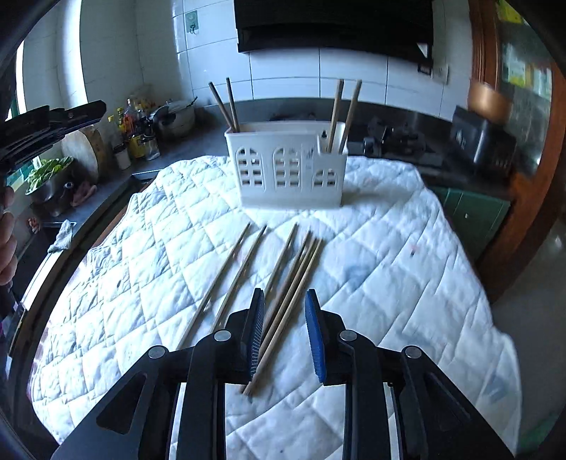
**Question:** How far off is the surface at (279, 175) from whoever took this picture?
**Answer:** 0.347 meters.

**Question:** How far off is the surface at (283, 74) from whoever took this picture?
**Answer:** 0.818 meters.

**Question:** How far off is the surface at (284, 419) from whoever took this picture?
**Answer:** 0.159 meters.

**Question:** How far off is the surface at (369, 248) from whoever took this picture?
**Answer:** 0.313 meters.

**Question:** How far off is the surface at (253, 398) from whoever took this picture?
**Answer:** 0.176 meters.

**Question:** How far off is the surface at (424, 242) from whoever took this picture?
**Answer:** 0.313 meters.

